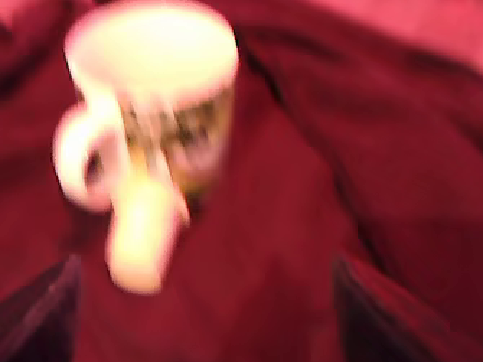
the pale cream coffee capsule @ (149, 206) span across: 0.030 m.
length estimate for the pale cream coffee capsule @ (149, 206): 0.052 m.
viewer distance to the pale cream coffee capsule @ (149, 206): 0.305 m.
